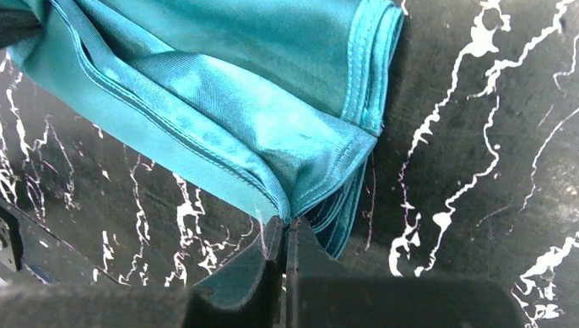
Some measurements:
In this image, the depth of point <62, 313> is roughly 3.2 centimeters.
In this image, the depth of point <285, 5> is roughly 14.1 centimeters.
In this image, the depth of point <194, 219> is roughly 22.5 centimeters.
In this image, the depth of point <227, 284> is roughly 7.6 centimeters.
In this image, the depth of point <370, 214> is roughly 16.3 centimeters.
In this image, the depth of point <442, 237> is roughly 15.0 centimeters.
